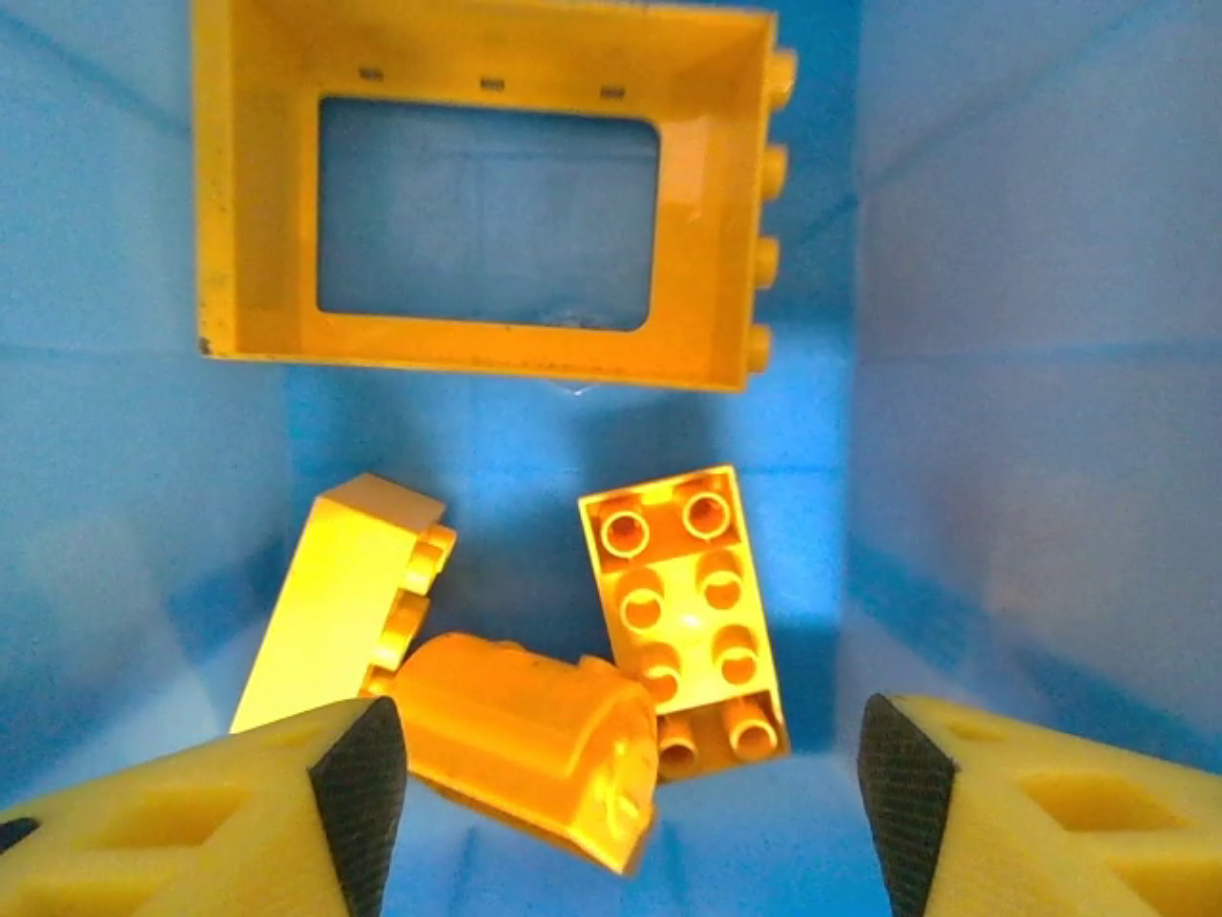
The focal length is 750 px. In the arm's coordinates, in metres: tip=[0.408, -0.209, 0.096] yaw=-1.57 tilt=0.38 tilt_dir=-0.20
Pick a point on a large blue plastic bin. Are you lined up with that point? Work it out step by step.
Large blue plastic bin: at (995, 220)
Where the gripper would land: (607, 611)
Gap right in the picture ≈ 0.058 m
Gap up in the picture ≈ 0.068 m
Picture right, in the arm's axes = (cos(yaw), sin(yaw)) = (cos(-1.57), sin(-1.57)) = (0.001, -1.000)
Picture up, in the arm's axes = (-sin(yaw), cos(yaw)) = (1.000, 0.001)
Move = gap right × picture right + gap up × picture up = 0.058 × (0.001, -1.000) + 0.068 × (1.000, 0.001) = (0.068, -0.058) m
Goal = tip + move = (0.408, -0.209) + (0.068, -0.058) = (0.476, -0.267) m
Distance to move = √(0.068² + (-0.058)²) = 0.089 m
Lined up (within 0.02 m)? 0.089 ≥ 0.02, so no
